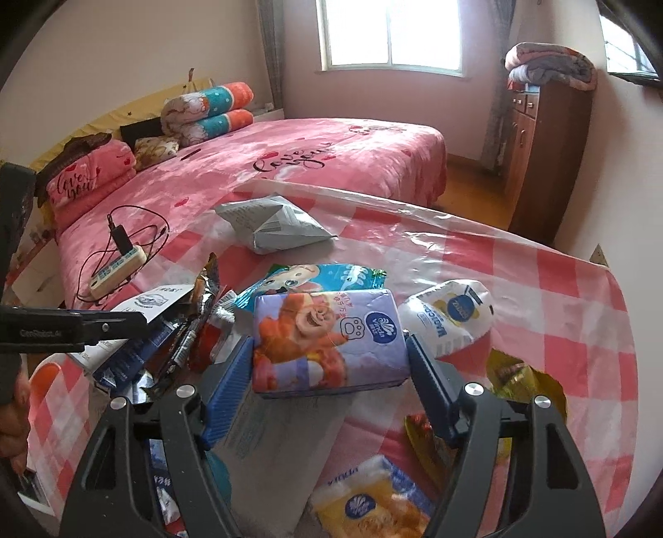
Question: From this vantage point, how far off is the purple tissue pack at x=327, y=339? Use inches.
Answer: 4.5in.

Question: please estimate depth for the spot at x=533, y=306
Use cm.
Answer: 18.3cm.

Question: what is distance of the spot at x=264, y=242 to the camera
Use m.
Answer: 0.242m.

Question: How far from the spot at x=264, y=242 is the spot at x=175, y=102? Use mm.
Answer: 1906mm.

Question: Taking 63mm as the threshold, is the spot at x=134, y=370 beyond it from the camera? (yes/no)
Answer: Yes.

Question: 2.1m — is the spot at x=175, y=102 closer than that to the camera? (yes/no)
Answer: Yes.

